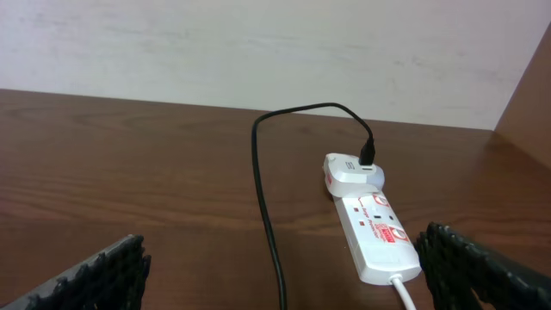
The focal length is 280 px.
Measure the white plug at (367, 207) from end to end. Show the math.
True span ≈ 16.1 cm
Edge pixels: (348, 155), (396, 287)
Span in the image = √((396 − 348)² + (287 − 155)²) = 140 px
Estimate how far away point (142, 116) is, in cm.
52.8
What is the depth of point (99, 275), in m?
0.076
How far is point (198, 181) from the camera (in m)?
0.379
